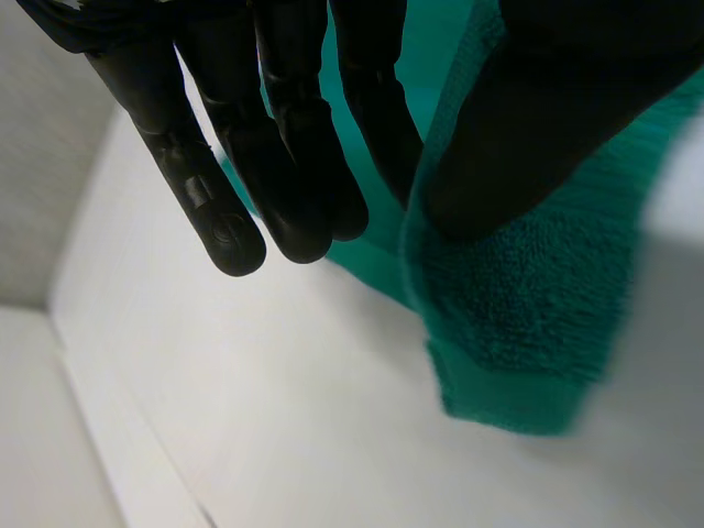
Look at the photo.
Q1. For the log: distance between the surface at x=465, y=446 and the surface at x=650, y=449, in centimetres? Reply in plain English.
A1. Straight-line distance, the surface at x=465, y=446 to the surface at x=650, y=449: 7.4 centimetres.

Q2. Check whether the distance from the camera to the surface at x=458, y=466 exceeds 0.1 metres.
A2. Yes.

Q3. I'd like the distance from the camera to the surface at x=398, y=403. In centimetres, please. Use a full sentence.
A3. The z-distance from the camera to the surface at x=398, y=403 is 22.5 centimetres.

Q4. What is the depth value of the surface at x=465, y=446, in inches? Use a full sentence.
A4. Relative to the camera, the surface at x=465, y=446 sits at a depth of 7.9 inches.

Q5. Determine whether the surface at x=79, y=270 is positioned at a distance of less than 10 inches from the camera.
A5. No.

